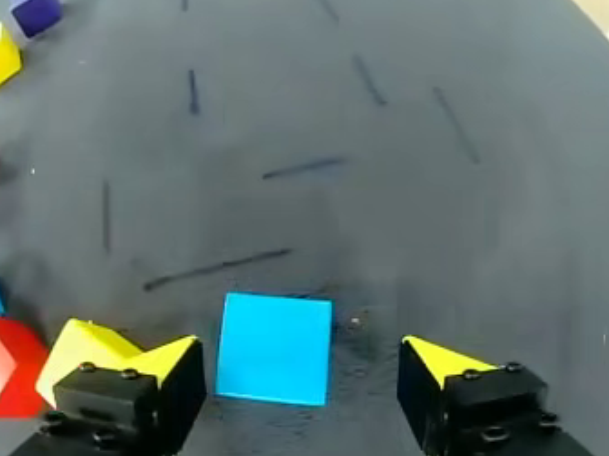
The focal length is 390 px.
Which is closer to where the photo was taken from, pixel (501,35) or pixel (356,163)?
pixel (356,163)
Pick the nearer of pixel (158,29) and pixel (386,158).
pixel (386,158)
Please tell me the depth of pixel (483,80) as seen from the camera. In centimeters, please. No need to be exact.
around 18 cm
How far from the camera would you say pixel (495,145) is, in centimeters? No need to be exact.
around 16 cm
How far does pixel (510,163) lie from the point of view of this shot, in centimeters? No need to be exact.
around 16 cm
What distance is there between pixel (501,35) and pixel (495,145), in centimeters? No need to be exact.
around 9 cm
